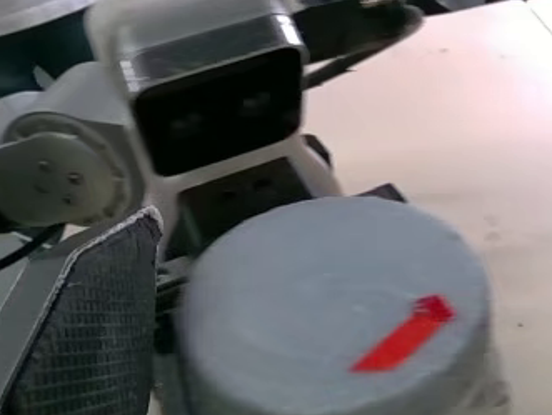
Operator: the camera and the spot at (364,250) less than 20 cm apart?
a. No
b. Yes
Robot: b. Yes
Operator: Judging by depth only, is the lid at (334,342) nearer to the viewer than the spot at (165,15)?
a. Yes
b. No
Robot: a. Yes
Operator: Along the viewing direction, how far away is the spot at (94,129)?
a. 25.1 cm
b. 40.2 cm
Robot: a. 25.1 cm
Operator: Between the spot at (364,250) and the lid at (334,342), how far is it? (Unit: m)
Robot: 0.015 m
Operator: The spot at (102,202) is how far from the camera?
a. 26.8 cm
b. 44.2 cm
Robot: a. 26.8 cm
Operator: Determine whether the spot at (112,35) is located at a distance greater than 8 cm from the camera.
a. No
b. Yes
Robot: b. Yes
